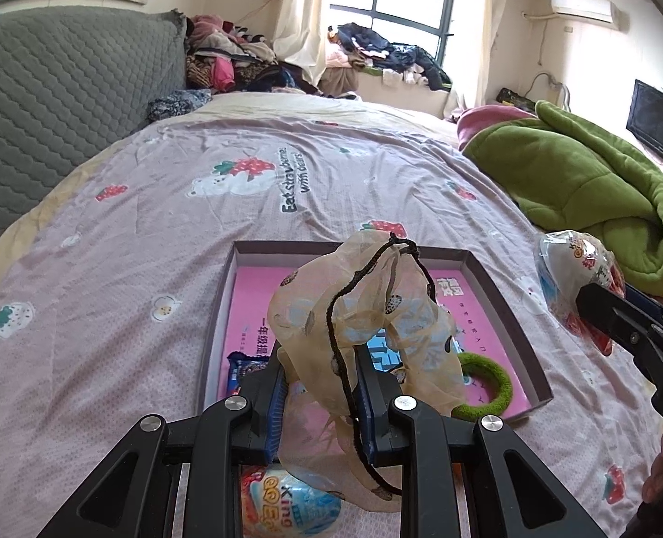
depth reading for point (200,238)	0.34m
depth reading for point (326,381)	0.09m
depth reading for point (404,83)	2.28m
depth reading for point (227,86)	1.33m
depth reading for point (150,337)	0.22m
depth reading for point (286,173)	0.50m
point (259,47) depth (from camera)	1.50m
